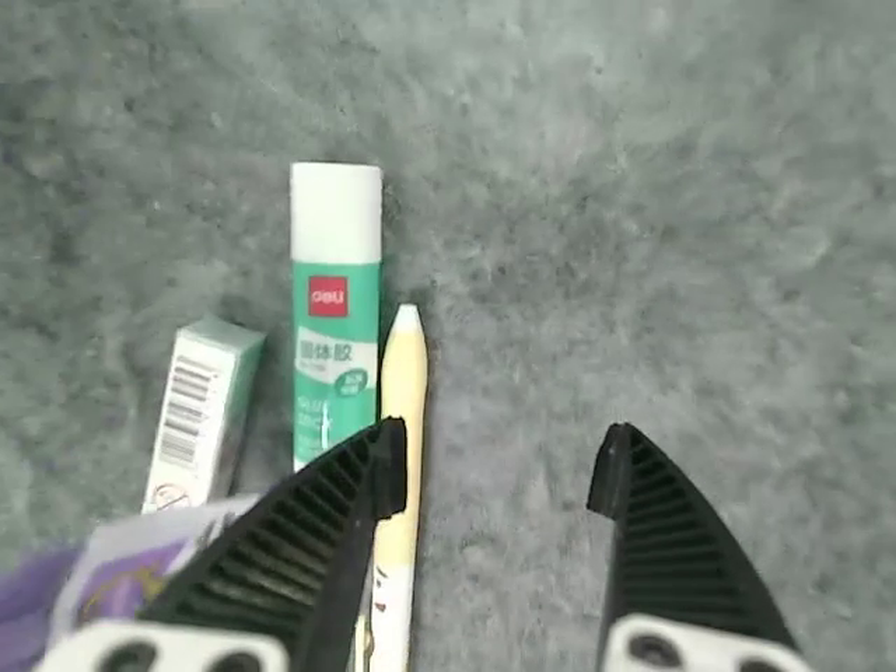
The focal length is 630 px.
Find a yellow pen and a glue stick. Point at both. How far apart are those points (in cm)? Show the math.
Yellow pen: pixel (399, 377), depth: about 15.2 cm
Glue stick: pixel (333, 308), depth: about 14.3 cm
Gap in the image plane: about 2.1 cm
Depth gap = 15.2 - 14.3 = 0.9 cm
Straight-line distance = sqrt(gap in the image plane^2 + depth gap^2) = sqrt(2.1^2 + 0.9^2) = 2.3 cm
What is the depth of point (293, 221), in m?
0.142
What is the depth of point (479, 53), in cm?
14.6
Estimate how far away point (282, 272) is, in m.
0.158
